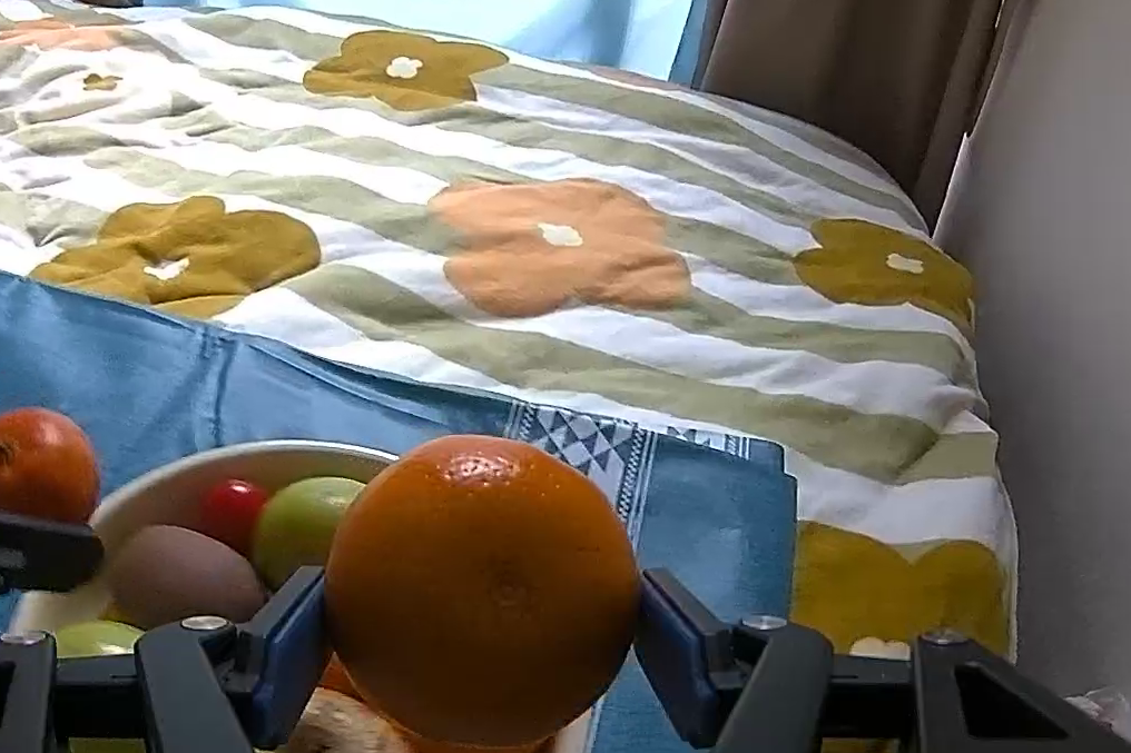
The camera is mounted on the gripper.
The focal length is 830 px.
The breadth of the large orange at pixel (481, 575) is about 0.048 metres.
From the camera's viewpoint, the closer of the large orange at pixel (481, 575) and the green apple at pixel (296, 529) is the large orange.
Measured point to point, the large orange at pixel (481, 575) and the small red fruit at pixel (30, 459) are 0.121 metres apart.
